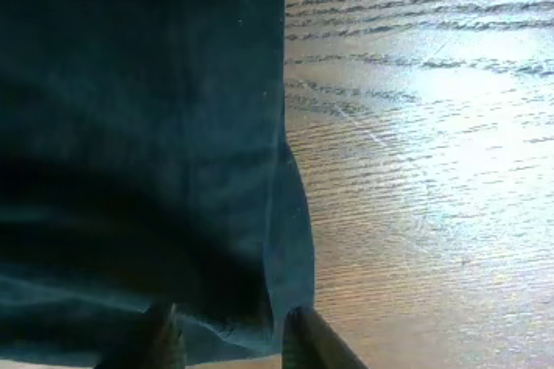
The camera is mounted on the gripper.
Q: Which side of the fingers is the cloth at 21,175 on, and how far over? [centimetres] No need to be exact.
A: left: 6 centimetres
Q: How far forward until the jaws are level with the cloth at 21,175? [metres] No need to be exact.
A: 0.06 metres
